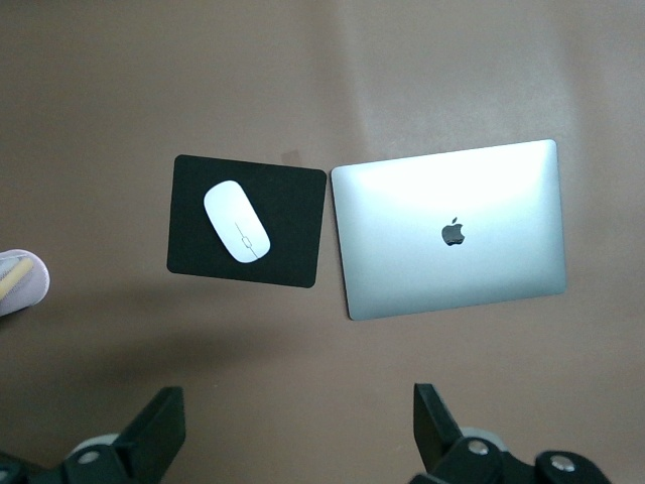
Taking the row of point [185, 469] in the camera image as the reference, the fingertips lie above it.
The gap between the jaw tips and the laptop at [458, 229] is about 0.415 meters.
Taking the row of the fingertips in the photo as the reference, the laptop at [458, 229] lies above it.
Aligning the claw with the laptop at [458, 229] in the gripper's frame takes 0.188 meters to the right and 0.053 meters up.
